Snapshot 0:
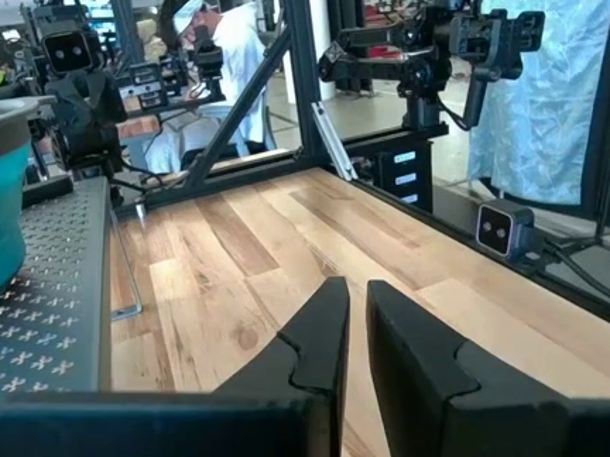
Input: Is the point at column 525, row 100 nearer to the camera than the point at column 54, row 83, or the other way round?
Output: The point at column 54, row 83 sits closer.
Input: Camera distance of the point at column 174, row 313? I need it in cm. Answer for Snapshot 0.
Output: Estimated at 45.5 cm.
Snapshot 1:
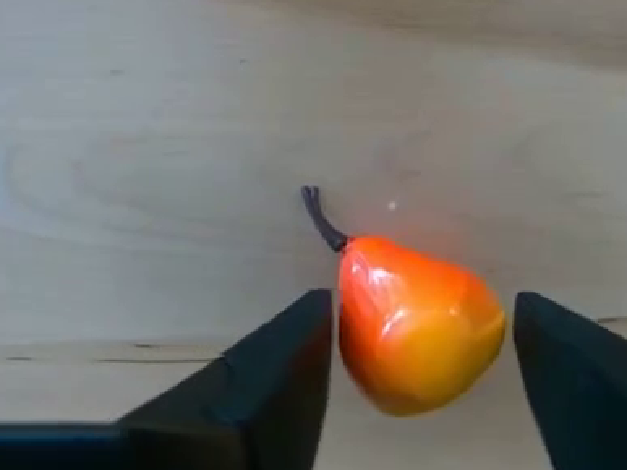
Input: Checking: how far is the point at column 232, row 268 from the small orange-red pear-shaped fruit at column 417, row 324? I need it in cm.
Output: It's about 5.5 cm.
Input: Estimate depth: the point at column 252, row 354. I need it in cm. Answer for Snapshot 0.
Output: It's about 38.0 cm away.
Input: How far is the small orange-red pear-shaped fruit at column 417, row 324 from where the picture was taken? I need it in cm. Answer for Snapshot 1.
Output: The camera is 9.3 cm from the small orange-red pear-shaped fruit at column 417, row 324.
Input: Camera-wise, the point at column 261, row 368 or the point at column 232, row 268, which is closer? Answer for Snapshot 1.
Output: It's the point at column 261, row 368.
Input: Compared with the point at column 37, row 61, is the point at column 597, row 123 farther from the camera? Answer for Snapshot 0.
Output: yes
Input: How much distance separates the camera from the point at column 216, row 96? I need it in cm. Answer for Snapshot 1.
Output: It's about 11.7 cm away.
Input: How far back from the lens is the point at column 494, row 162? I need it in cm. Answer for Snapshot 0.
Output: Approximately 320.4 cm.
